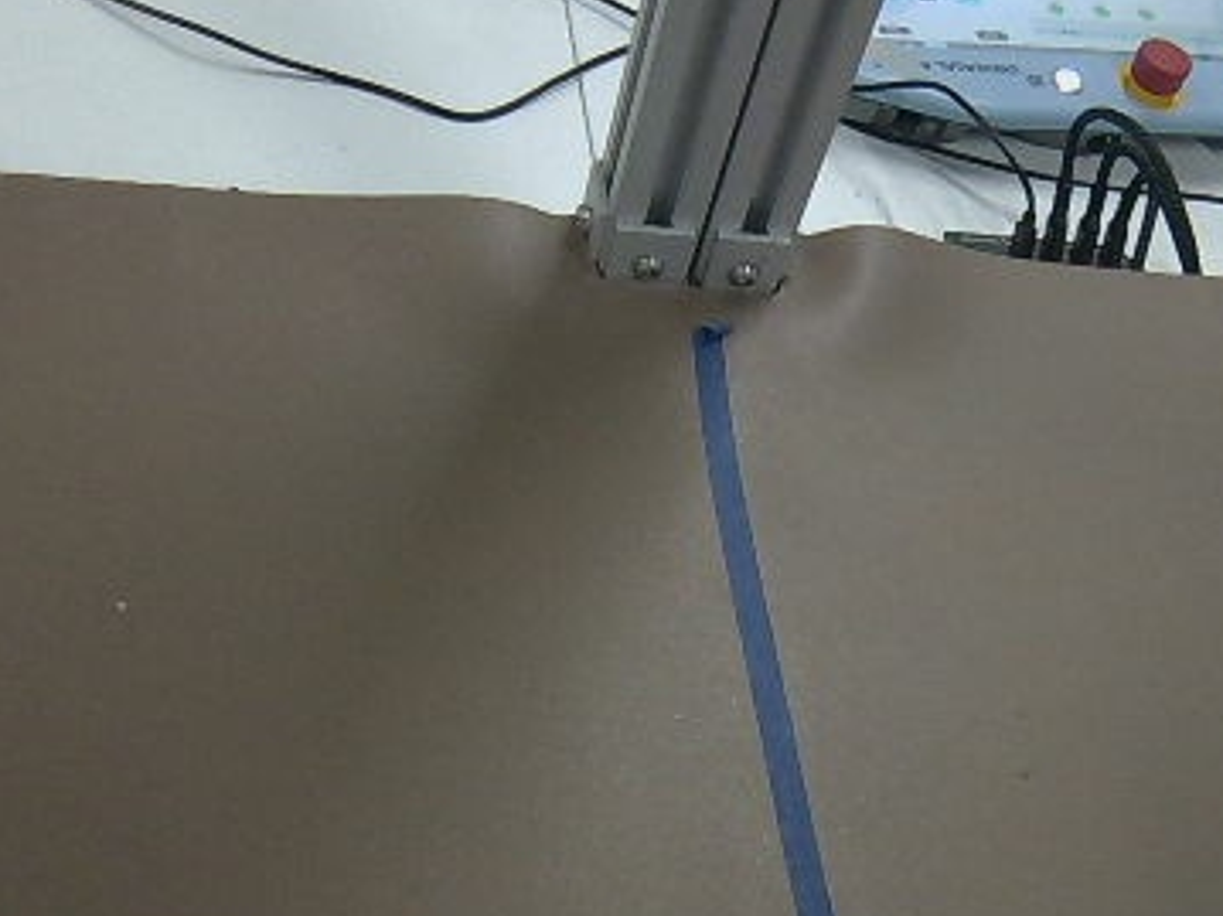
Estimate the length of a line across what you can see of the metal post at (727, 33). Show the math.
Actual size ≈ 6.5 cm
Opposite edges: (640, 10), (857, 68)
Size in the image = sqrt((857 - 640)^2 + (68 - 10)^2) = 225 px
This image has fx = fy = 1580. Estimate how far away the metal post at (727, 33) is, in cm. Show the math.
Distance from the camera = focal length * actual size / size in the image = 1580 * 6.5 / 225 = 45.6 cm
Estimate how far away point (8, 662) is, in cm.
39.2
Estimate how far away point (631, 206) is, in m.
0.494
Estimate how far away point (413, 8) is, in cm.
72.7
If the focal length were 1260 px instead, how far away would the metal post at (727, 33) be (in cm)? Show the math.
Distance from the camera = focal length * actual size / size in the image = 1260 * 6.5 / 225 = 36.4 cm
